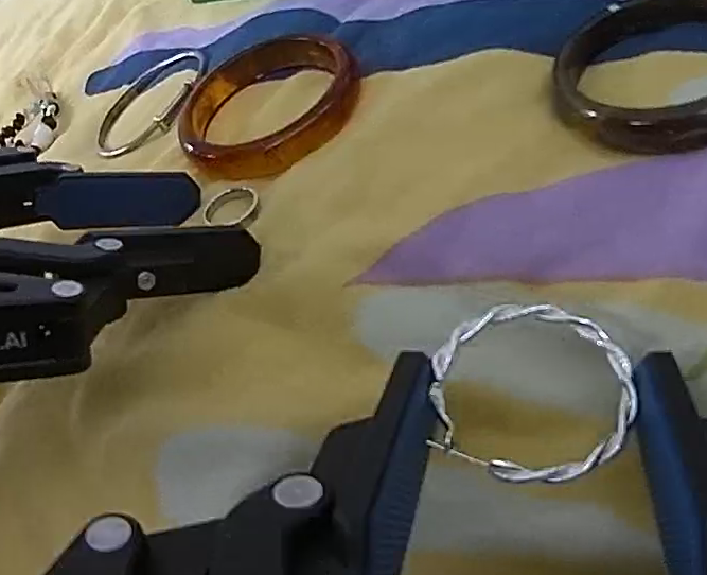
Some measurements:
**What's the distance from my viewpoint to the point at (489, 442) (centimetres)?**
About 12.3 cm.

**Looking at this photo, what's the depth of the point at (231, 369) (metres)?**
About 0.168 m.

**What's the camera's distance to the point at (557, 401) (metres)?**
About 0.120 m.

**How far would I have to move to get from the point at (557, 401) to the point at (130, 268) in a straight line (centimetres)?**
About 10.7 cm.

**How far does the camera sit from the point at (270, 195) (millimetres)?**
About 212 mm.

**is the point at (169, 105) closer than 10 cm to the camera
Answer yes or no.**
No.

